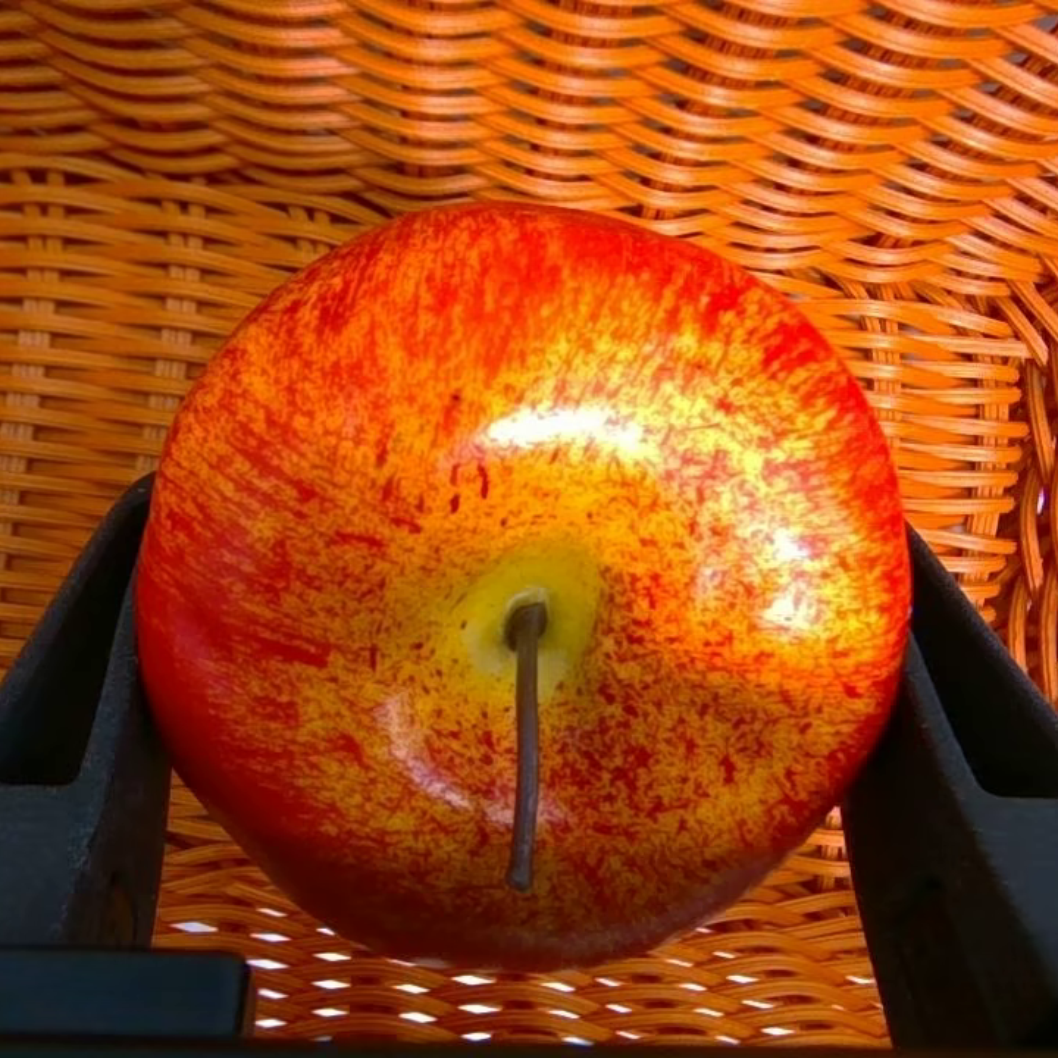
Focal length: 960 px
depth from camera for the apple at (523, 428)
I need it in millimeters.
Close to 74 mm.
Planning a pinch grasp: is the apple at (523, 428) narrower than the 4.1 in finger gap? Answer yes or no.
Yes.
